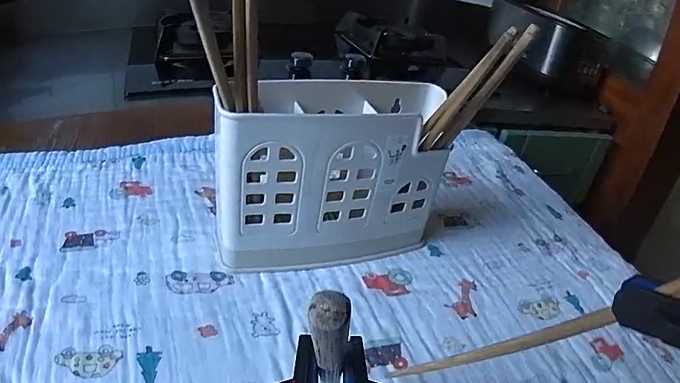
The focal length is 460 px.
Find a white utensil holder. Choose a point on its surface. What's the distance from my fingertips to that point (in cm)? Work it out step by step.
Where the fingertips would meet: at (331, 354), depth ≈ 13.1 cm
White utensil holder: at (324, 178), depth ≈ 34.0 cm
Ahead = object depth − fingertip depth = 34.0 − 13.1 = 20.9 cm
Right of the fingertips ≈ -0.5 cm
Down from the fingertips ≈ -7.6 cm
Straight-line distance = √(ahead² + right² + down²) = √(20.9² + (-0.5)² + (-7.6)²) = 22.2 cm
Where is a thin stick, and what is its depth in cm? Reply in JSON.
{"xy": [216, 73], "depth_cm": 26.5}
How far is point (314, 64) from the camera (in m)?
0.86
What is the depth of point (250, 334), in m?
0.32
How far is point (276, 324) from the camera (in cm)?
33.6
